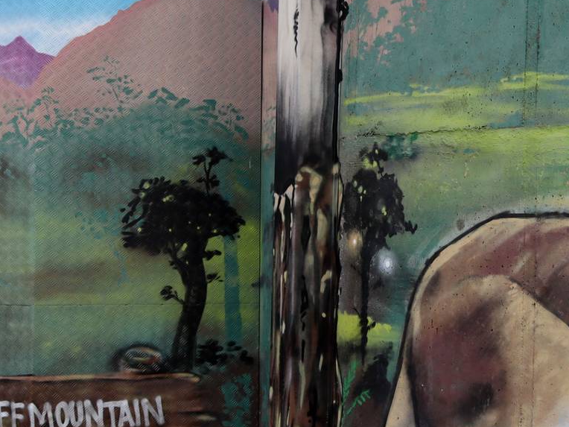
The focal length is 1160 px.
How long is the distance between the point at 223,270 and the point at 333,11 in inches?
76.6

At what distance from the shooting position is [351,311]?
6136 mm

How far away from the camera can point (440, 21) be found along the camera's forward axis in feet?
18.6

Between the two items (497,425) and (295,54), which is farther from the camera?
(295,54)

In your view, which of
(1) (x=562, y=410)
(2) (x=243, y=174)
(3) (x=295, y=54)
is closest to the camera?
(1) (x=562, y=410)

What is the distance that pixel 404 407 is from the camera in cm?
582

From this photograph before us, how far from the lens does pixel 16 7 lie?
7.22 meters

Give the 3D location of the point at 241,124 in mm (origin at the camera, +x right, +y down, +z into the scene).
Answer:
(-262, -568, 7531)

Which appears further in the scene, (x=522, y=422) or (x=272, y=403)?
(x=272, y=403)

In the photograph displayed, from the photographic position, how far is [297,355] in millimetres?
6458

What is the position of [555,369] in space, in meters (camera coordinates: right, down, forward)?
(1.22, 0.71, 5.17)

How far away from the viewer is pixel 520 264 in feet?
17.4

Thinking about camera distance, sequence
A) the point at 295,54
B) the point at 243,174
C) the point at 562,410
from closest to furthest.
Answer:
the point at 562,410 → the point at 295,54 → the point at 243,174

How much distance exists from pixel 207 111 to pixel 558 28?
2829mm

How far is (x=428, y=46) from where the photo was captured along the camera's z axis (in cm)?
574

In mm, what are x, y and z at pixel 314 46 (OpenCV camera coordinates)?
(165, -899, 6316)

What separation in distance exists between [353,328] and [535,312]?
117 cm

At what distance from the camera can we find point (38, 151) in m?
7.16

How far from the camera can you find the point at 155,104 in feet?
24.1

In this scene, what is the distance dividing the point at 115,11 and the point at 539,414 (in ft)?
12.0

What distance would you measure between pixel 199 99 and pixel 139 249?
3.28 feet

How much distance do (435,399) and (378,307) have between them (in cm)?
59

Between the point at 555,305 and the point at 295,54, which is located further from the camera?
the point at 295,54
